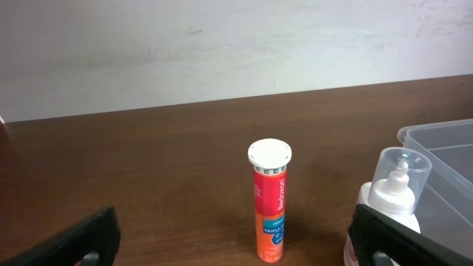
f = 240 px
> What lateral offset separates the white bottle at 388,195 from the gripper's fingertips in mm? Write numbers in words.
One hundred nineteen millimetres right
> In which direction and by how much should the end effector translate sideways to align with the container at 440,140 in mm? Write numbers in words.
Two hundred twenty-eight millimetres right
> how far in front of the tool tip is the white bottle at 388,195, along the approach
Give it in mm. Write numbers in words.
Seventy-six millimetres
